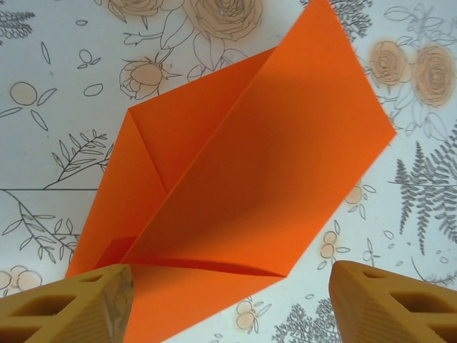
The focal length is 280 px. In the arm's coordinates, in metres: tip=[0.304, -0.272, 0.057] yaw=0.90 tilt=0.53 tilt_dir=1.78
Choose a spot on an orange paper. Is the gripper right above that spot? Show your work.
Orange paper: pixel (243, 179)
Spot straight below the gripper: (209, 252)
Offset right in the image ≈ 0.012 m
Offset up in the image ≈ 0.031 m
Image right, in the arm's axes = (cos(yaw), sin(yaw)) = (cos(0.90), sin(0.90)) = (0.622, 0.783)
Image up, in the arm's axes = (-sin(yaw), cos(yaw)) = (-0.783, 0.622)
Move = offset right × image right + offset up × image up = 0.012 × (0.622, 0.783) + 0.031 × (-0.783, 0.622) = (-0.017, 0.029) m
New position = tip + move = (0.304, -0.272) + (-0.017, 0.029) = (0.287, -0.243) m
Length of the move = √((-0.017)² + 0.029²) = 0.034 m
Lined up (within 0.02 m)? 0.034 ≥ 0.02, so no
